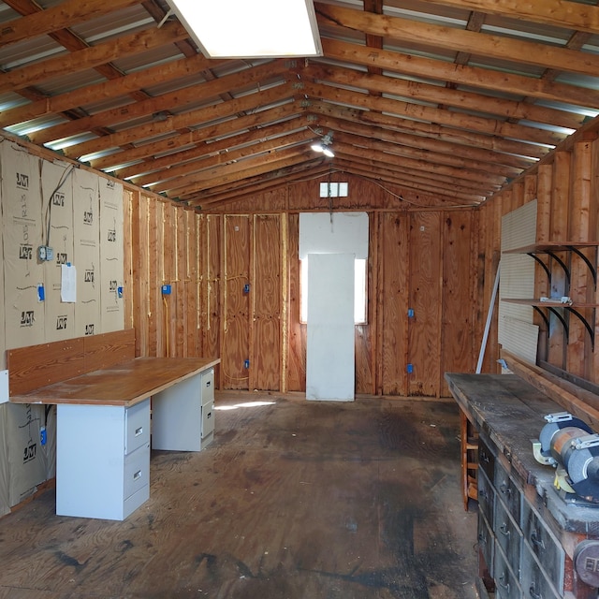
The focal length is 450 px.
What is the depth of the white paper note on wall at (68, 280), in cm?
373.8
